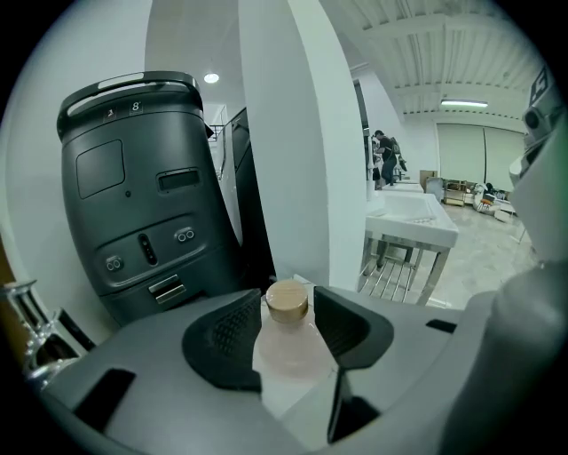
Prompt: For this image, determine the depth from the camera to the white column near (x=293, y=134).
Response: The white column near (x=293, y=134) sits about 23.1 centimeters away.

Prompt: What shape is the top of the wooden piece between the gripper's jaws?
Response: Round

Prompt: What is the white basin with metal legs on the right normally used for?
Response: Washing things

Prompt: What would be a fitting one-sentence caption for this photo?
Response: A robot gripper holds a small wooden-topped object in a bright white room.

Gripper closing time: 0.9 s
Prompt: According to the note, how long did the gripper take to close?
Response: The gripper took 0.9 seconds to close.

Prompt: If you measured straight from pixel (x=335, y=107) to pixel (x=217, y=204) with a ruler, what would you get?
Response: Around 44.5 centimeters, point to point.

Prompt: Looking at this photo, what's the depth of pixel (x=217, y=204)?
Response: Maybe 44.4 centimeters.

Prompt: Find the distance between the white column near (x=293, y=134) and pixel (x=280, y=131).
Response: Somewhere around 4.4 centimeters.

